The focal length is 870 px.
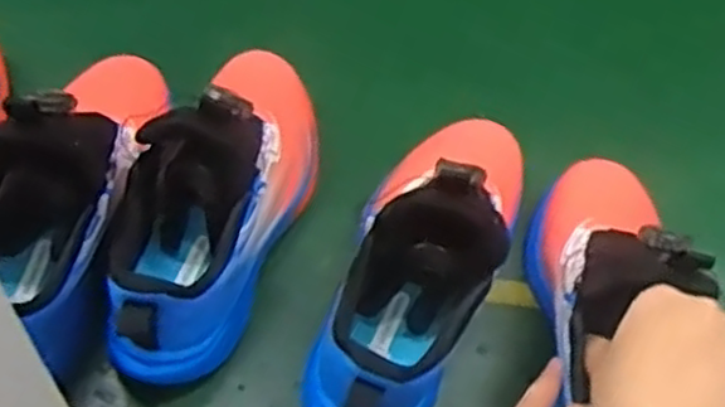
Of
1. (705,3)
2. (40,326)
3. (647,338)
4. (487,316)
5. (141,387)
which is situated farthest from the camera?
(705,3)

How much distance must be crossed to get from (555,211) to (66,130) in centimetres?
30.7

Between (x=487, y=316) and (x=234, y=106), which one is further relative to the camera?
(x=487, y=316)

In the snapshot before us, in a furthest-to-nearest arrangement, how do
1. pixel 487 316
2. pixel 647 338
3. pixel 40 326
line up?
1. pixel 487 316
2. pixel 40 326
3. pixel 647 338

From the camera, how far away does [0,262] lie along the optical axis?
19.33 inches

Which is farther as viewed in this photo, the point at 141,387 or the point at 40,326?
the point at 141,387

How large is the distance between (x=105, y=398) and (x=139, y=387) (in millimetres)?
20

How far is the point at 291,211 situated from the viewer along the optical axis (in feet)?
1.831

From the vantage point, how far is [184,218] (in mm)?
526

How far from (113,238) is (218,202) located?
6.7cm

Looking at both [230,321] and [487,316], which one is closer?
[230,321]

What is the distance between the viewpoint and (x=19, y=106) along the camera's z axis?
41.3 cm

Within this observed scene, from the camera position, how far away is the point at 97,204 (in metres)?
0.459

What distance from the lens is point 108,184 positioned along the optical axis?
1.563 feet

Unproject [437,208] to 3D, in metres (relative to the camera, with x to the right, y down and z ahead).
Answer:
(0.038, 0.003, 0.445)

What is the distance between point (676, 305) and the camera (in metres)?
0.426

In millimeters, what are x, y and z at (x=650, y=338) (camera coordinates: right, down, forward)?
(135, 63, 411)

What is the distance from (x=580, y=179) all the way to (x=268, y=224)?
0.669ft

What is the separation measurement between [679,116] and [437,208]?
391 millimetres

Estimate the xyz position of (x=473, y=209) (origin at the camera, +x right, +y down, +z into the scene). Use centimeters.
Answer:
(5.7, 0.3, 44.6)

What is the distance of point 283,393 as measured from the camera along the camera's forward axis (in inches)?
20.65

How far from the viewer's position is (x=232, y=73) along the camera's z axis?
569 mm

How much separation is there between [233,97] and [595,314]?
8.81 inches
